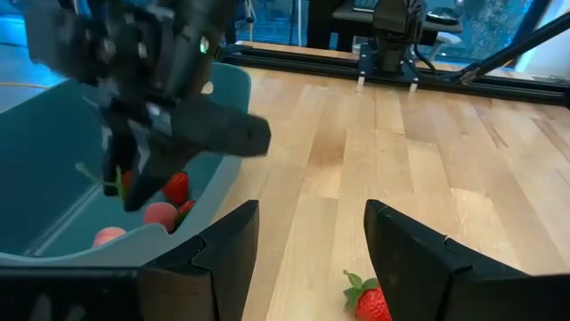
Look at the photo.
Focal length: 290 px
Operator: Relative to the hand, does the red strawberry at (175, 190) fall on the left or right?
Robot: left
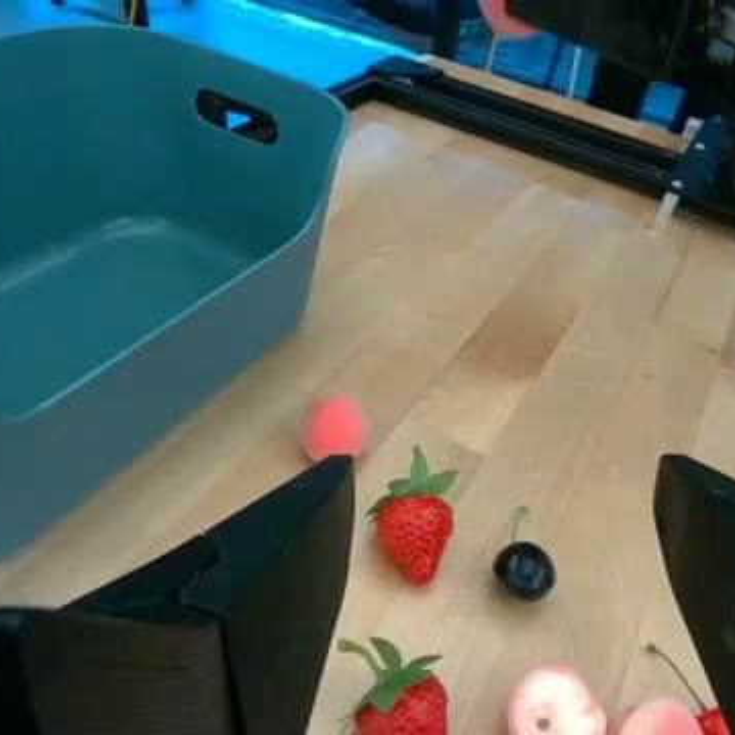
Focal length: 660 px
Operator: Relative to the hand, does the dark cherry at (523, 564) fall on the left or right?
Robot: right
